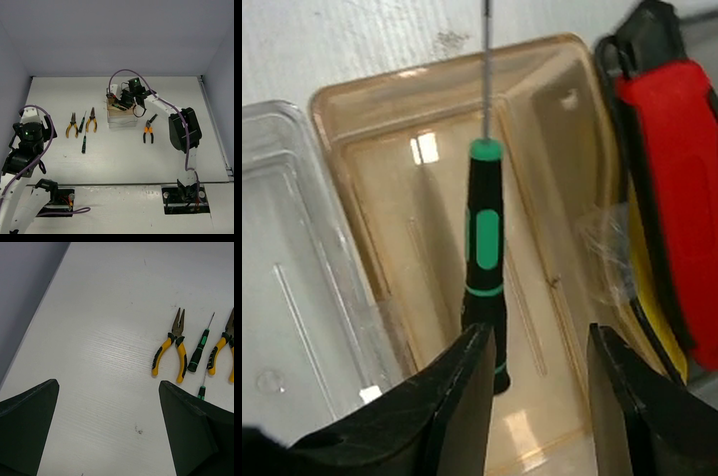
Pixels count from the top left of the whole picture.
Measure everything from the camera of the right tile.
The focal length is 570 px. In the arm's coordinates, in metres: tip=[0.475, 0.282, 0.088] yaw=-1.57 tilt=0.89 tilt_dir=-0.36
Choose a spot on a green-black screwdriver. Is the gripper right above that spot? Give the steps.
Green-black screwdriver: at (483, 239)
Spot straight below the gripper: (464, 303)
Error right in the picture ≈ -0.012 m (measured parallel to the ground, though from here the point appears right of the landing spot)
Error up in the picture ≈ 0.026 m
Picture right, in the arm's axes = (cos(yaw), sin(yaw)) = (cos(-1.57), sin(-1.57)) = (0.001, -1.000)
Picture up, in the arm's axes = (-sin(yaw), cos(yaw)) = (1.000, 0.001)
Move = error right × picture right + error up × picture up = -0.012 × (0.001, -1.000) + 0.026 × (1.000, 0.001) = (0.026, 0.012) m
Target = tip + move = (0.475, 0.282) + (0.026, 0.012) = (0.501, 0.294) m
Distance to move = √(0.026² + 0.012²) = 0.029 m
Lined up (within 0.02 m)? 0.029 ≥ 0.02, so no
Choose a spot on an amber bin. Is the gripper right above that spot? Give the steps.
Amber bin: at (558, 117)
Spot straight below the gripper: (464, 303)
Error right in the picture ≈ 0.022 m
Error up in the picture ≈ 0.065 m
Picture right, in the arm's axes = (cos(yaw), sin(yaw)) = (cos(-1.57), sin(-1.57)) = (0.001, -1.000)
Picture up, in the arm's axes = (-sin(yaw), cos(yaw)) = (1.000, 0.001)
Move = error right × picture right + error up × picture up = 0.022 × (0.001, -1.000) + 0.065 × (1.000, 0.001) = (0.065, -0.022) m
Target = tip + move = (0.475, 0.282) + (0.065, -0.022) = (0.540, 0.260) m
Distance to move = √(0.065² + (-0.022)²) = 0.069 m
Lined up (within 0.02 m)? 0.069 ≥ 0.02, so no
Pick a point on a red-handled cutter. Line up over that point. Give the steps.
Red-handled cutter: at (694, 189)
Spot straight below the gripper: (464, 303)
Error right in the picture ≈ 0.065 m
Error up in the picture ≈ 0.042 m
Picture right, in the arm's axes = (cos(yaw), sin(yaw)) = (cos(-1.57), sin(-1.57)) = (0.001, -1.000)
Picture up, in the arm's axes = (-sin(yaw), cos(yaw)) = (1.000, 0.001)
Move = error right × picture right + error up × picture up = 0.065 × (0.001, -1.000) + 0.042 × (1.000, 0.001) = (0.042, -0.065) m
Target = tip + move = (0.475, 0.282) + (0.042, -0.065) = (0.517, 0.217) m
Distance to move = √(0.042² + (-0.065)²) = 0.077 m
Lined up to begin with (within 0.02 m)? 0.077 ≥ 0.02, so no
